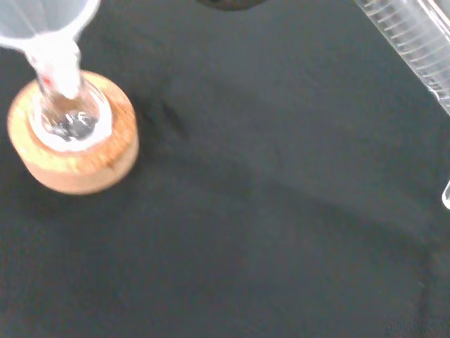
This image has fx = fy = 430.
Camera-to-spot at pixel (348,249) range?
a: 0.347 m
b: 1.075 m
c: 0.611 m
a

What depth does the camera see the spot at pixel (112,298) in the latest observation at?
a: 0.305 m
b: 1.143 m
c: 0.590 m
a

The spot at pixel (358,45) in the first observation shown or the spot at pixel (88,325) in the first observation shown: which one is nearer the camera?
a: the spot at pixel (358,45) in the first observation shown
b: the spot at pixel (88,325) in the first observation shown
b

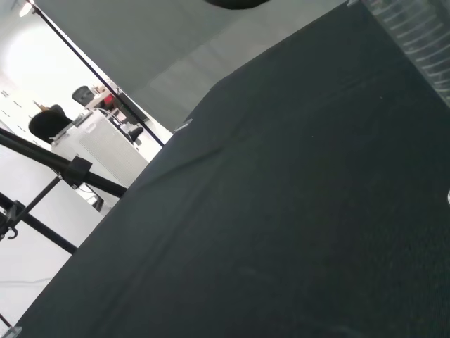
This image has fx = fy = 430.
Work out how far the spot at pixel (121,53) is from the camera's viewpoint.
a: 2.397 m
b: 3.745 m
a

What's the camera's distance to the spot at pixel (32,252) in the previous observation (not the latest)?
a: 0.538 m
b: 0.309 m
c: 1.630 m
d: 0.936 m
b

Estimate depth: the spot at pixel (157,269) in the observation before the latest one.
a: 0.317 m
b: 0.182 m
a

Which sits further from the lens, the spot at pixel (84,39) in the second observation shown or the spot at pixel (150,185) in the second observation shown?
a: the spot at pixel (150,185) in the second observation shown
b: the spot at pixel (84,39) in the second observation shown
b

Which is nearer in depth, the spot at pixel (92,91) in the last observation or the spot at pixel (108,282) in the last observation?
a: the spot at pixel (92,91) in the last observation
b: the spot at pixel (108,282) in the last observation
b

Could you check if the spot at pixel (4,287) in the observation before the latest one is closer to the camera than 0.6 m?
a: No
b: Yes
b

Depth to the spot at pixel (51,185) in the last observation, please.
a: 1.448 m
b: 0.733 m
b

